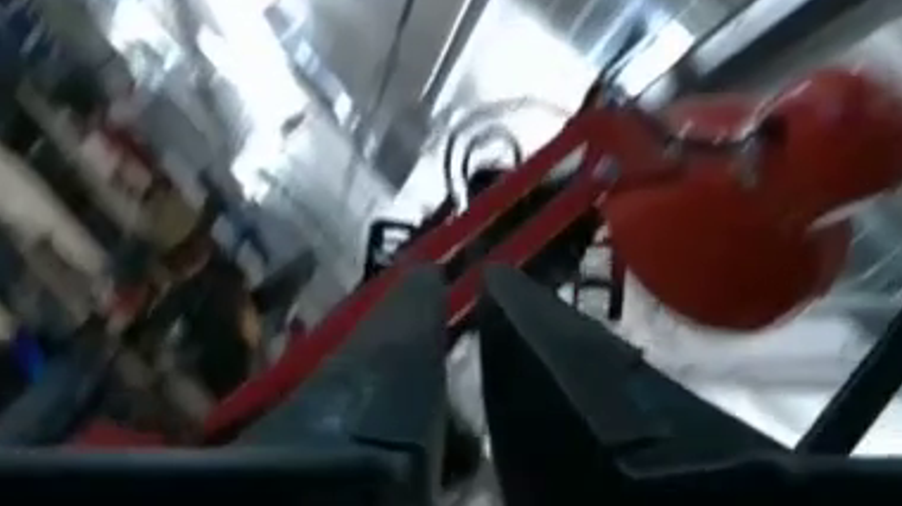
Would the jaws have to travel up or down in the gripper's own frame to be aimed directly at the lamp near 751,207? down
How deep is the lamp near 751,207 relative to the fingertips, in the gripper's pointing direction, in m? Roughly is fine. 0.22
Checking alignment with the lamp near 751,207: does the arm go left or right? right
